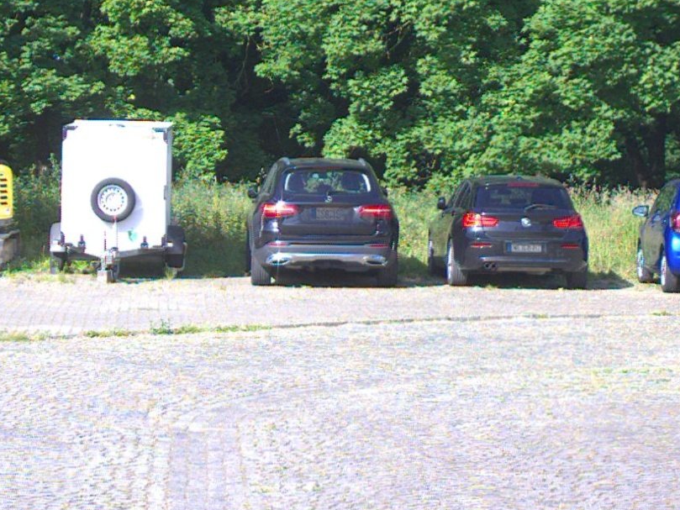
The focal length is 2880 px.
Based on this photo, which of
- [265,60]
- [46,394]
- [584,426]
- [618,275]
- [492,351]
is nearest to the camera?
[584,426]

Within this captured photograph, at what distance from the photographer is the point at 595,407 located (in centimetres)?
1893

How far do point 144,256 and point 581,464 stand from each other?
2171 centimetres

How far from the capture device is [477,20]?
50.9 metres

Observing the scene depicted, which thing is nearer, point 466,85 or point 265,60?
point 466,85

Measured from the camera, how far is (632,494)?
14.2 metres

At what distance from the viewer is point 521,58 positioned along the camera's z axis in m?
53.1

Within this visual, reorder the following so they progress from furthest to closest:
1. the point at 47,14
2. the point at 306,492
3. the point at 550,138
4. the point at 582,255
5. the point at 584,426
the point at 47,14
the point at 550,138
the point at 582,255
the point at 584,426
the point at 306,492

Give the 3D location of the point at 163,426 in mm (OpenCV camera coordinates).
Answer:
(-1116, 1080, 18208)

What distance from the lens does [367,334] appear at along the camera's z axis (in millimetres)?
28133

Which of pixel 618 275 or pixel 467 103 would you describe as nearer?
pixel 618 275

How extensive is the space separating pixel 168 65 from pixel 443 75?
18.3ft

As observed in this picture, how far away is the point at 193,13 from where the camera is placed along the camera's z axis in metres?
49.2

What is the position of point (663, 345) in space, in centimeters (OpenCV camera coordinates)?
(299, 83, 2680)

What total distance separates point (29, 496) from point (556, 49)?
44.3 metres

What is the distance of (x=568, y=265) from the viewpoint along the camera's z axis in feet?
120

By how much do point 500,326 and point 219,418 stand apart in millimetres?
11087

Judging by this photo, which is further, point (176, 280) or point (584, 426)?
point (176, 280)

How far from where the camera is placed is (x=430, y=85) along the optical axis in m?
49.9

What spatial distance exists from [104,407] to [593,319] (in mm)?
13003

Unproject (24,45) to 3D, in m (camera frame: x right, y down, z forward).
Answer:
(-5.35, -3.53, 48.75)

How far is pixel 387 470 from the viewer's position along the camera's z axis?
15.5 metres

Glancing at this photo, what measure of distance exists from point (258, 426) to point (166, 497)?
148 inches
